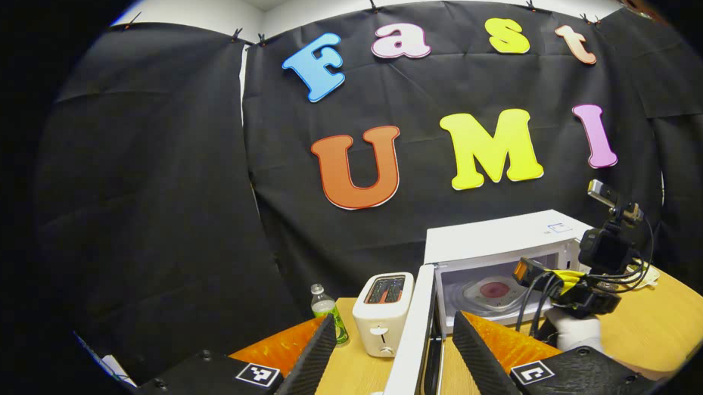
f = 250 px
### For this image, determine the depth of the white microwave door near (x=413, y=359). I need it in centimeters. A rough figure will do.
18 cm

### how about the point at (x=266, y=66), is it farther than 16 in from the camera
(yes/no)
yes

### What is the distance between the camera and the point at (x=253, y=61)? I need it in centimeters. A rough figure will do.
87 cm

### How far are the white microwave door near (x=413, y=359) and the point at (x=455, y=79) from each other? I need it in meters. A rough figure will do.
0.91 m

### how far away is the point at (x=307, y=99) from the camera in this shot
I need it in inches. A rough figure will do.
33 in

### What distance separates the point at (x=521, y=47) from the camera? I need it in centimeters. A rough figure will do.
62 cm

